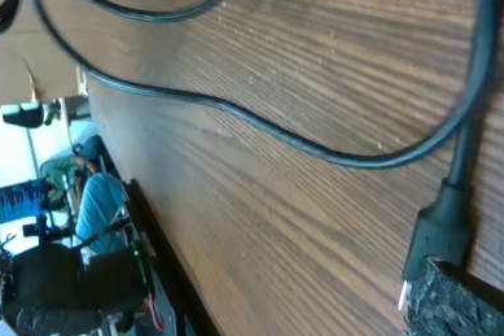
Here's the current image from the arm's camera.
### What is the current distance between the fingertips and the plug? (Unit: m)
about 0.076 meters

